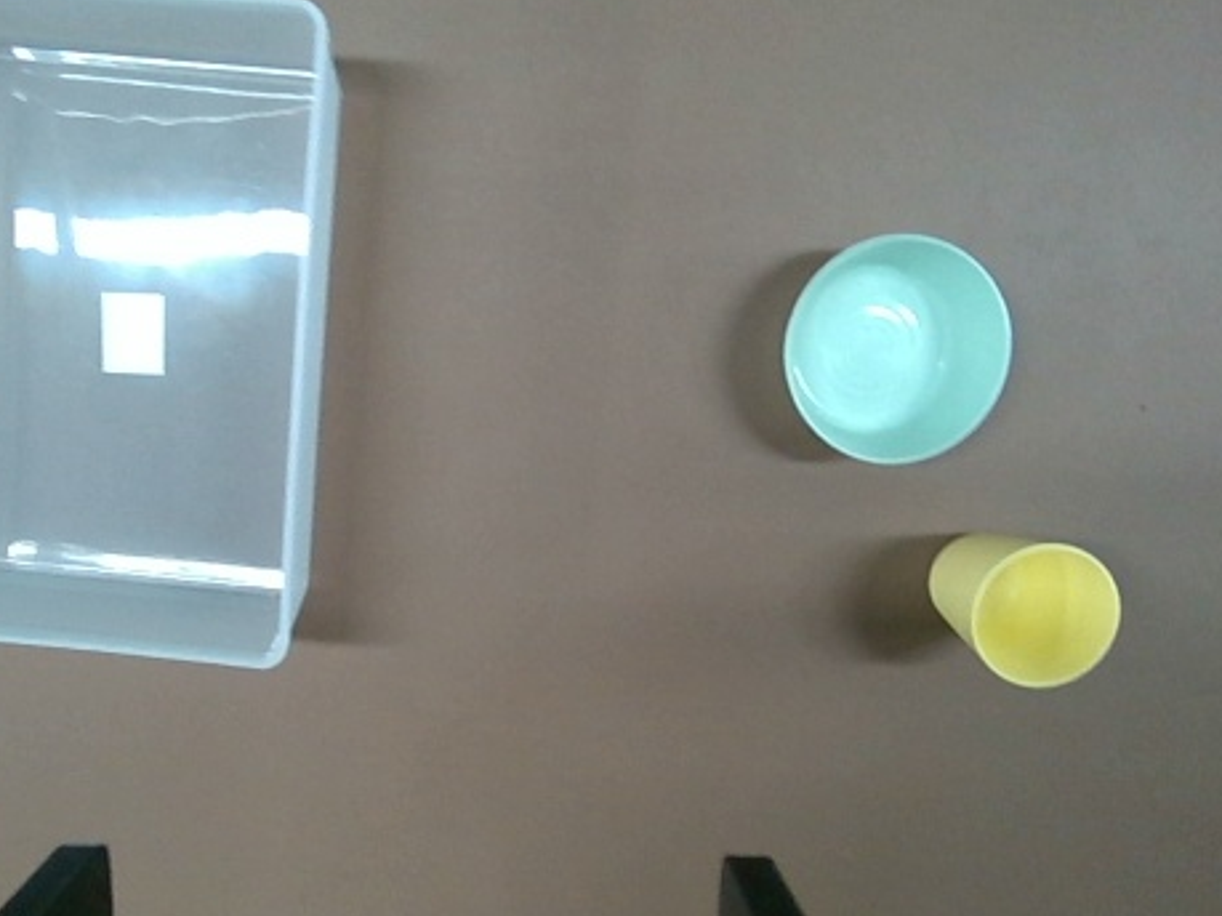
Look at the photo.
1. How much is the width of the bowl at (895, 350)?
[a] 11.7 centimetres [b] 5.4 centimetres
a
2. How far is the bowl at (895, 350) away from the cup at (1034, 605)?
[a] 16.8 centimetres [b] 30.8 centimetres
a
